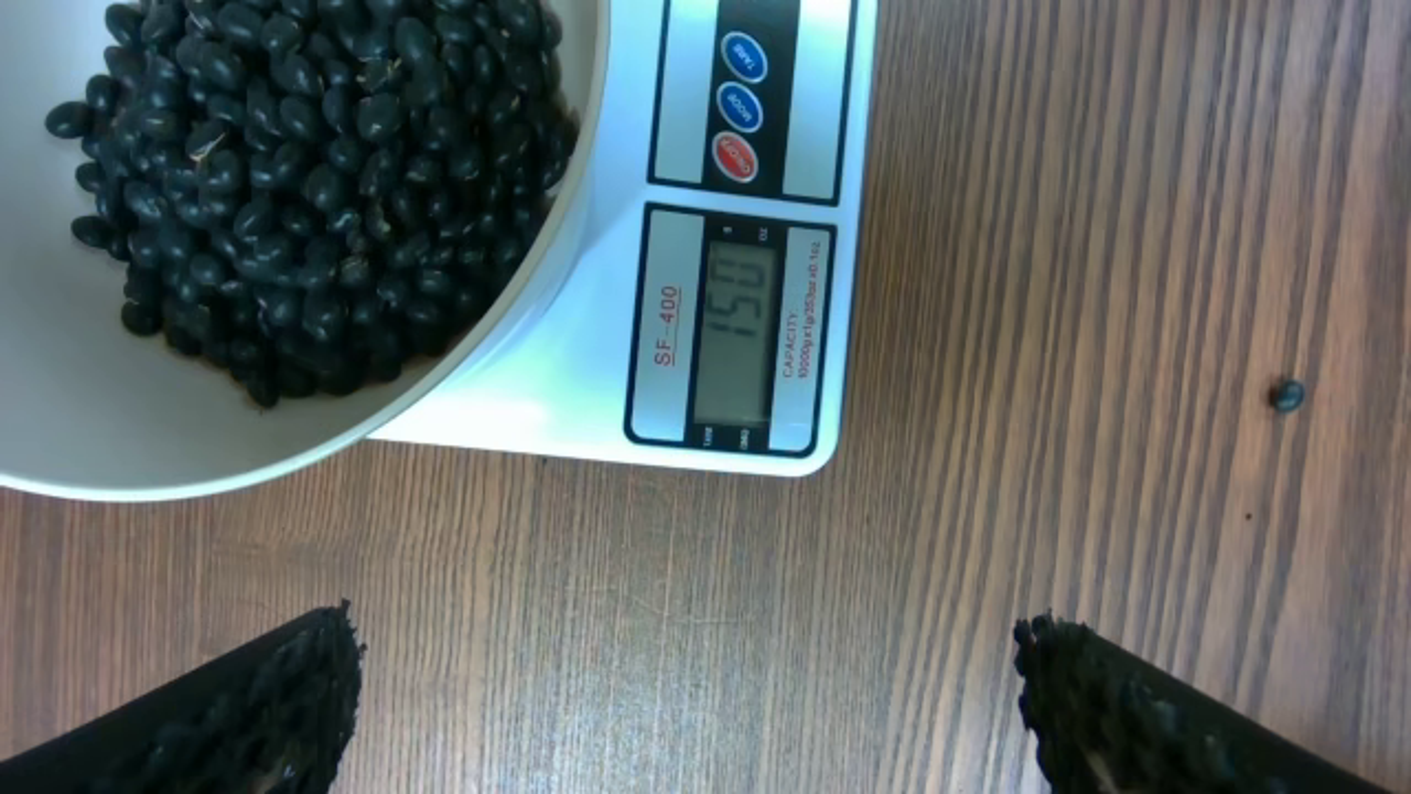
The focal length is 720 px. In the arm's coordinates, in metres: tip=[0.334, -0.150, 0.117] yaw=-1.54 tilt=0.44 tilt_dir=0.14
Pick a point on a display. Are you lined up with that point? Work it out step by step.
Display: at (733, 365)
Where the gripper would land: (726, 503)
Error right in the picture ≈ 0.002 m
Error up in the picture ≈ 0.042 m
Picture right, in the arm's axes = (cos(yaw), sin(yaw)) = (cos(-1.54), sin(-1.54)) = (0.031, -1.000)
Picture up, in the arm's axes = (-sin(yaw), cos(yaw)) = (1.000, 0.031)
Move = error right × picture right + error up × picture up = 0.002 × (0.031, -1.000) + 0.042 × (1.000, 0.031) = (0.042, -0.001) m
Goal = tip + move = (0.334, -0.150) + (0.042, -0.001) = (0.376, -0.151) m
Length of the move = √(0.042² + (-0.001)²) = 0.042 m
Lined up (within 0.02 m)? 0.042 ≥ 0.02, so no
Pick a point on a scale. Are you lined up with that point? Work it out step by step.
Scale: at (673, 367)
Where the gripper would land: (726, 503)
Error right in the picture ≈ -0.015 m
Error up in the picture ≈ 0.041 m
Picture right, in the arm's axes = (cos(yaw), sin(yaw)) = (cos(-1.54), sin(-1.54)) = (0.031, -1.000)
Picture up, in the arm's axes = (-sin(yaw), cos(yaw)) = (1.000, 0.031)
Move = error right × picture right + error up × picture up = -0.015 × (0.031, -1.000) + 0.041 × (1.000, 0.031) = (0.041, 0.016) m
Goal = tip + move = (0.334, -0.150) + (0.041, 0.016) = (0.375, -0.134) m
Length of the move = √(0.041² + 0.016²) = 0.044 m
Lined up (within 0.02 m)? 0.044 ≥ 0.02, so no
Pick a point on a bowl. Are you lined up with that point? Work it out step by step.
Bowl: at (135, 426)
Where the gripper would land: (726, 503)
Error right in the picture ≈ -0.123 m
Error up in the picture ≈ 0.026 m
Picture right, in the arm's axes = (cos(yaw), sin(yaw)) = (cos(-1.54), sin(-1.54)) = (0.031, -1.000)
Picture up, in the arm's axes = (-sin(yaw), cos(yaw)) = (1.000, 0.031)
Move = error right × picture right + error up × picture up = -0.123 × (0.031, -1.000) + 0.026 × (1.000, 0.031) = (0.022, 0.124) m
Goal = tip + move = (0.334, -0.150) + (0.022, 0.124) = (0.356, -0.026) m
Length of the move = √(0.022² + 0.124²) = 0.126 m
Lined up (within 0.02 m)? 0.126 ≥ 0.02, so no
